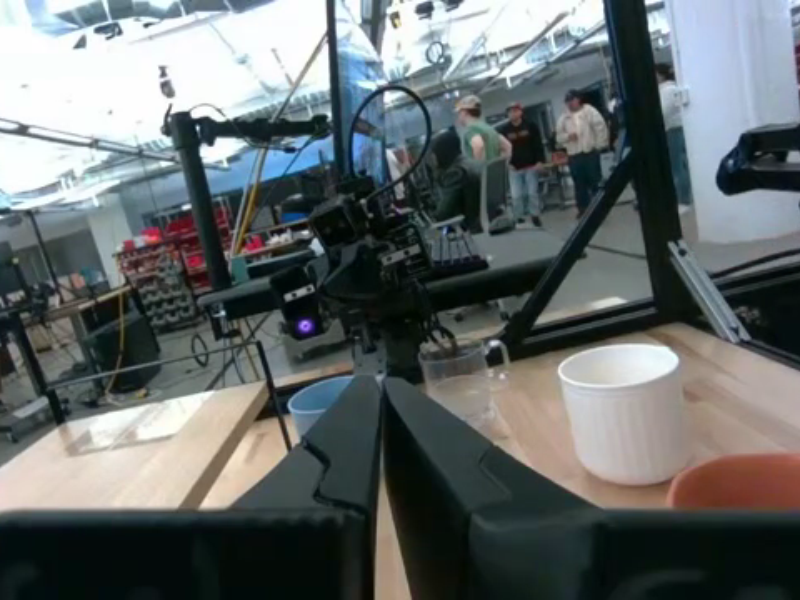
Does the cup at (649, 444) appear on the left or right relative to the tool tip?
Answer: Right.
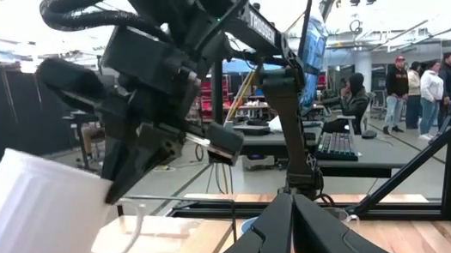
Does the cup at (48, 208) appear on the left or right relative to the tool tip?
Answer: Left.
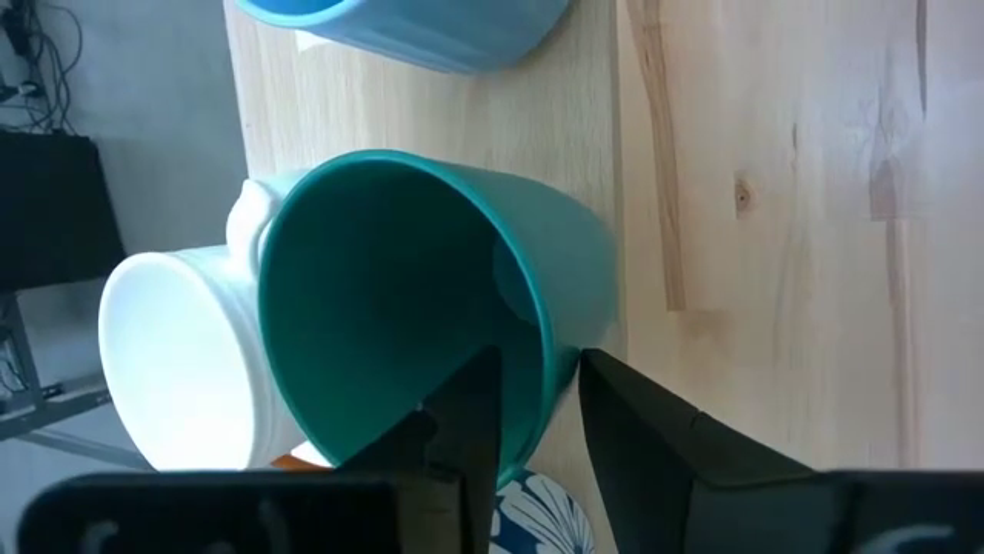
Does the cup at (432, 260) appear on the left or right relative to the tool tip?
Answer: Left.
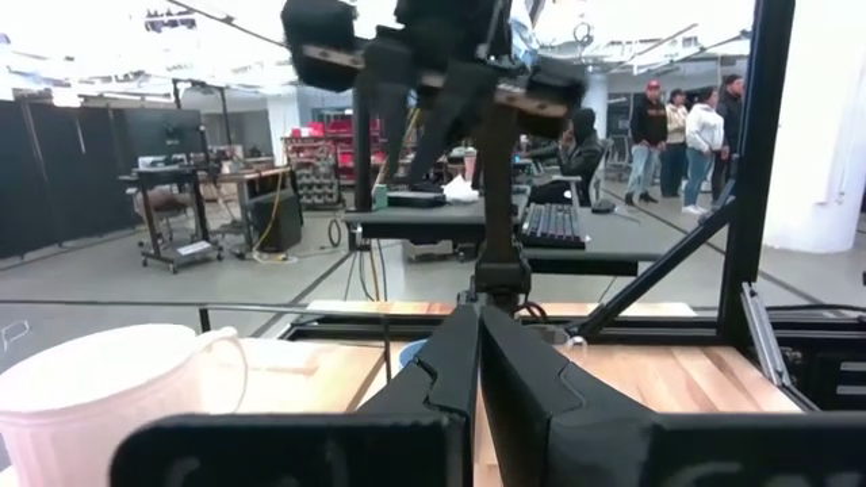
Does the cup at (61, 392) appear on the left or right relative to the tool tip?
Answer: Left.
